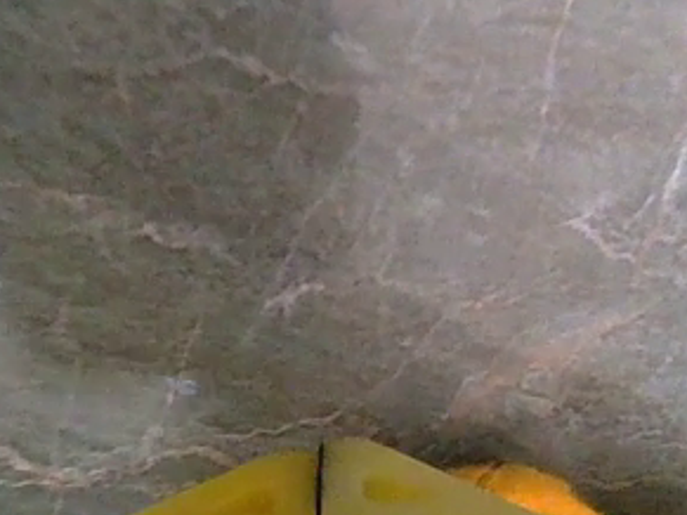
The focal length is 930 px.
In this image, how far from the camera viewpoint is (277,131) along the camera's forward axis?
0.084 m

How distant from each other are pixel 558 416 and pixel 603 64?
4.8cm

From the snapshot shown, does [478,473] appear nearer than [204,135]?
No

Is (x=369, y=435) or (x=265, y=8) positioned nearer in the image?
(x=265, y=8)

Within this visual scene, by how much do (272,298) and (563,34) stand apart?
38 millimetres

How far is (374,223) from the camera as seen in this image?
0.093 m

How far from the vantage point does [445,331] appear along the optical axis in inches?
4.09

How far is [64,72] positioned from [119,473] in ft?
0.158

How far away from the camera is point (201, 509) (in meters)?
0.079

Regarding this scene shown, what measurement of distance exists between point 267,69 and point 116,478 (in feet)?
0.166

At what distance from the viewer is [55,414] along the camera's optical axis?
0.097 meters

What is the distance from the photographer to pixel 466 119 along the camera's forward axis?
0.290 feet

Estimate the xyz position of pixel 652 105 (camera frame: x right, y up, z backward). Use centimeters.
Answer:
(3.1, 1.5, -9.3)

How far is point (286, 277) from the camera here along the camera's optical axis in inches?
3.70

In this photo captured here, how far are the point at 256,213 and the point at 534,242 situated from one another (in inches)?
1.21

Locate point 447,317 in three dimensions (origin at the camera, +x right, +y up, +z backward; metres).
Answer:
(0.011, -0.006, -0.103)

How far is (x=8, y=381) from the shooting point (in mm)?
93

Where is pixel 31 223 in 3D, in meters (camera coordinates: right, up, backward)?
(-0.028, 0.003, -0.083)

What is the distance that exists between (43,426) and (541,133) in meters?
0.059

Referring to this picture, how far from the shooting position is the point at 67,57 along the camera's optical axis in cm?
7.4
